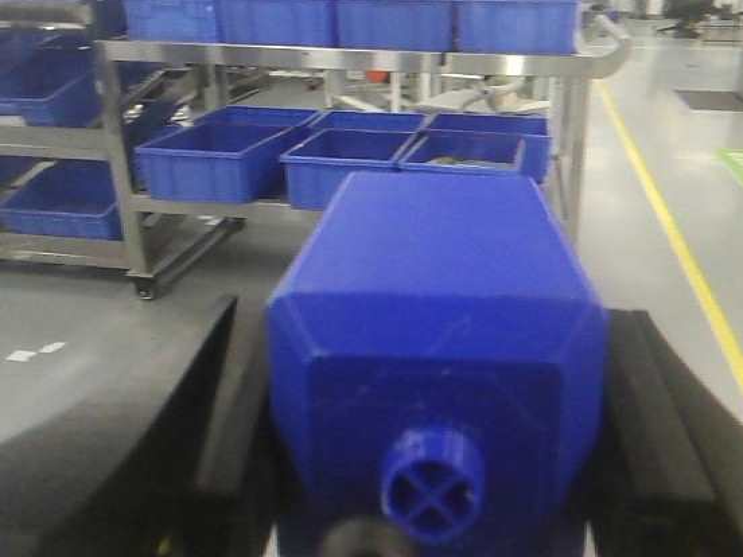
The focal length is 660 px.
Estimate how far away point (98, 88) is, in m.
2.031
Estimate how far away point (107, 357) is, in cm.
193.4
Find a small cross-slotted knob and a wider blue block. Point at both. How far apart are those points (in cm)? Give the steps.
Small cross-slotted knob: pixel (434, 494), depth ≈ 7.6 cm
Wider blue block: pixel (439, 300), depth ≈ 8.1 cm
Offset across the image ≈ 2.1 cm
Depth offset = 8.1 − 7.6 = 0.5 cm
Total distance = √(offset across the image² + depth offset²) = √(2.1² + 0.5²) = 2.2 cm
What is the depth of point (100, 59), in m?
2.005
